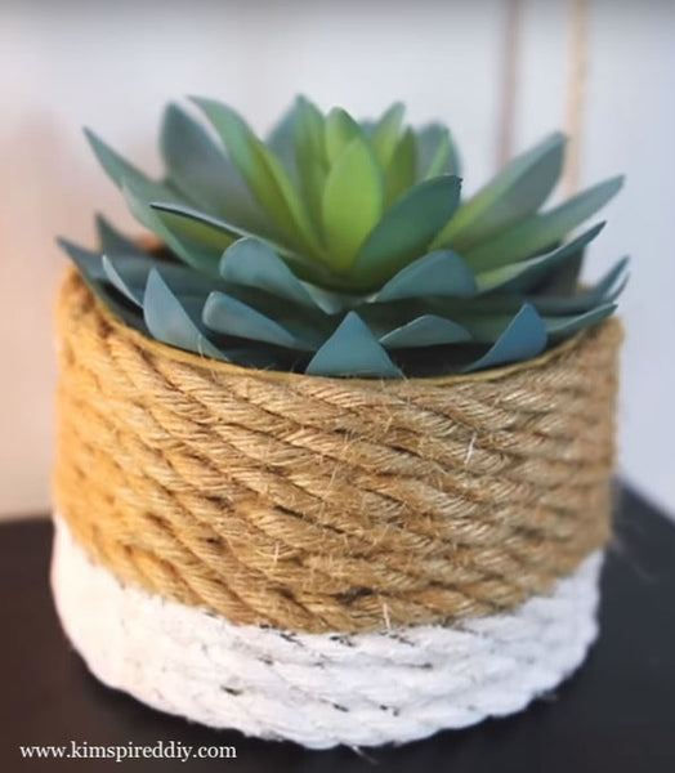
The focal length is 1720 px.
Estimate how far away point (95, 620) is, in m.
0.39
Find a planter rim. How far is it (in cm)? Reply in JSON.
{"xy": [326, 379], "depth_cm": 35.1}
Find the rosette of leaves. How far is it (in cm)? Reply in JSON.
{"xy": [344, 249], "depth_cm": 38.8}
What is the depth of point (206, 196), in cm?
41.5
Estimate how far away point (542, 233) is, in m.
0.40
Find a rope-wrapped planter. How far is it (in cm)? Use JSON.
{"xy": [327, 531], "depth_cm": 35.7}
